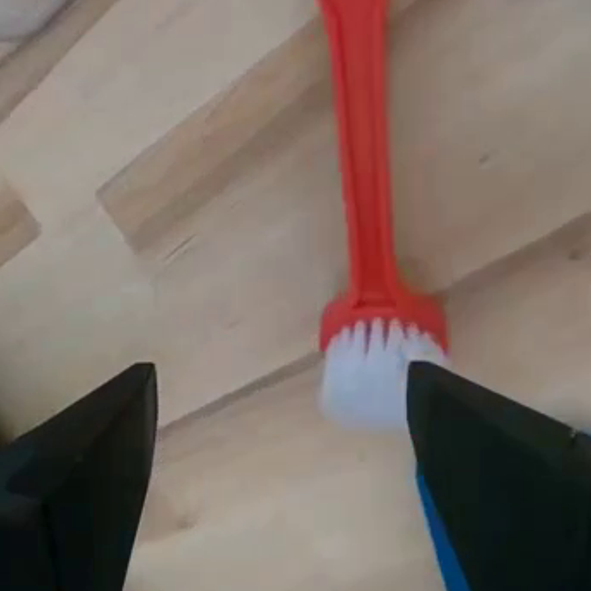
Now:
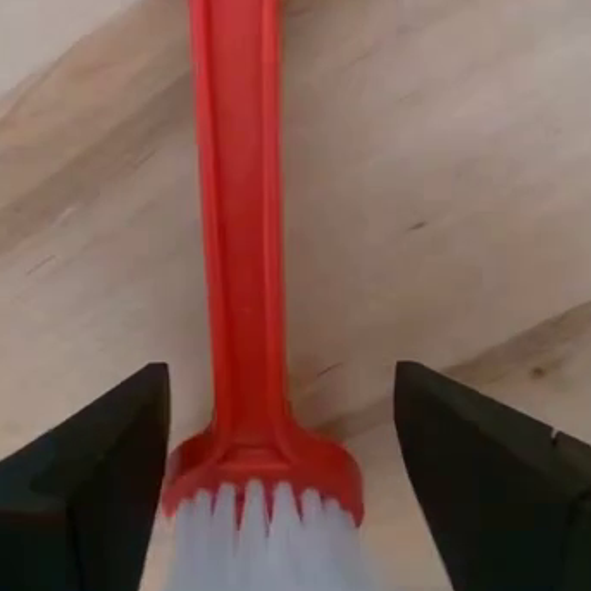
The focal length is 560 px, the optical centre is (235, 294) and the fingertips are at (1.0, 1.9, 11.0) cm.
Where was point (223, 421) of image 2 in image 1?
[355, 284]
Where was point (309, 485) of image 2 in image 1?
[411, 320]
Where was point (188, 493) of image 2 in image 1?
[336, 330]
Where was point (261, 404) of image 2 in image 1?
[378, 270]
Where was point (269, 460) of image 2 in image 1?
[386, 306]
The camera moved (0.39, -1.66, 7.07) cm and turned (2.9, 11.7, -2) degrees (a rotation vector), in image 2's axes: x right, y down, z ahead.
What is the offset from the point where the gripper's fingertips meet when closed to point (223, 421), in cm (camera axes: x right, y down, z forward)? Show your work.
Same point in image 1: (355, 284)
Lens distortion: small
Corrected for the turn = (355, 284) rotated by (-2.9, -11.7, 2) degrees = (239, 314)
Shift in y = 314 − 421 = -107 px
Pixels from centre = 314 − 294 = 20 px
Depth = (focal length × move down − pixels from centre × move ahead) ÷ shift = (560 × (-1.66) − 20 × 7.07) ÷ (-107) = (-929.6 − 141.4) ÷ (-107) = -1071 ÷ (-107) = 10.0 cm
Right of the camera = (x − centre x) × depth ÷ focal length = (223 − 235) × 10.0 ÷ 560 = -0.2 cm
Down from the camera = (y − centre y) × depth ÷ focal length = (421 − 294) × 10.0 ÷ 560 = 2.3 cm
Offset = (right, down, depth) − fingertips = (-0.2, 2.3, 10.0) − (1.0, 1.9, 11.0) = (-1.2, 0.4, -1.0) cm
Would closing now pinch that exact spot? yes
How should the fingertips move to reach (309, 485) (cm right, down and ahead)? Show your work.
Same point in image 1: (411, 320)
Lens distortion: small
Corrected for the turn = (411, 320) rotated by (-2.9, -11.7, 2) degrees = (290, 351)
Shift in y = 351 − 485 = -134 px
Pixels from centre = 351 − 294 = 57 px
Depth = (focal length × move down − pixels from centre × move ahead) ÷ shift = (560 × (-1.66) − 57 × 7.07) ÷ (-134) = (-929.6 − 402.99) ÷ (-134) = -1332.59 ÷ (-134) = 9.9 cm
Right of the camera = (x − centre x) × depth ÷ focal length = (309 − 235) × 9.9 ÷ 560 = 1.3 cm
Down from the camera = (y − centre y) × depth ÷ focal length = (485 − 294) × 9.9 ÷ 560 = 3.4 cm
Offset = (right, down, depth) − fingertips = (1.3, 3.4, 9.9) − (1.0, 1.9, 11.0) = (0.3, 1.5, -1.1) cm
Would closing now pinch that exact spot? maybe
